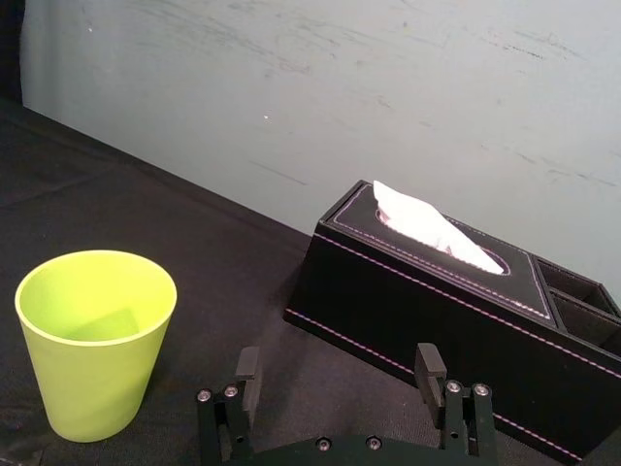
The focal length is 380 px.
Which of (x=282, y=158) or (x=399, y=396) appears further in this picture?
(x=282, y=158)

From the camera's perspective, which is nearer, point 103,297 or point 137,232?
point 103,297

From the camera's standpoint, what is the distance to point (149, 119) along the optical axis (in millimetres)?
769

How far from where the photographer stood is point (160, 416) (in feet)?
0.709

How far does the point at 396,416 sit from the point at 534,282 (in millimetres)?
147

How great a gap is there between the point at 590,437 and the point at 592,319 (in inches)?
3.26

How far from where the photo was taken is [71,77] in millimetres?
797

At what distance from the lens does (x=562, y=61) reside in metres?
0.511

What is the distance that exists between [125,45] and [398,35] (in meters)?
0.516

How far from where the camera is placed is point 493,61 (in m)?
0.537

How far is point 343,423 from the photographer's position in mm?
249

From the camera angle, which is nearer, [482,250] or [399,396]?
[399,396]

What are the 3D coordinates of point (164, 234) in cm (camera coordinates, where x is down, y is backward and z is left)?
(-0.4, -36.6, 14.4)

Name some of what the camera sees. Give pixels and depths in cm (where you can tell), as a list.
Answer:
- tissue box (437, 312): 26.3 cm
- yellow-green cup (95, 341)

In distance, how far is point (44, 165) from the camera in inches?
15.85

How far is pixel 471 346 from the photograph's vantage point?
0.264m

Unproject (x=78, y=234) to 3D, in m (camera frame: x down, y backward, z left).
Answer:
(-0.004, -0.327, 0.204)

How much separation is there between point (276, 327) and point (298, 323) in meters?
0.019
